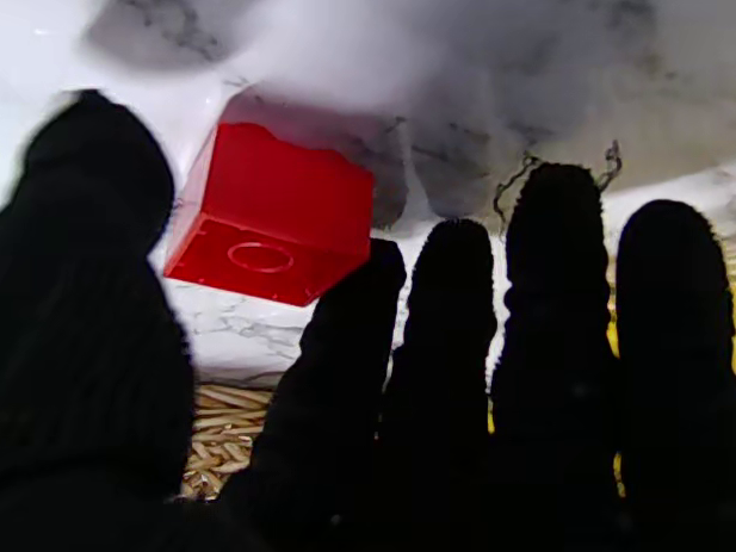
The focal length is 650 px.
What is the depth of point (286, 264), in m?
0.125
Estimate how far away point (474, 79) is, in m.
0.112
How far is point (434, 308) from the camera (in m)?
0.129
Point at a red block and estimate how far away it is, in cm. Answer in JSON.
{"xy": [276, 202], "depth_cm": 11.8}
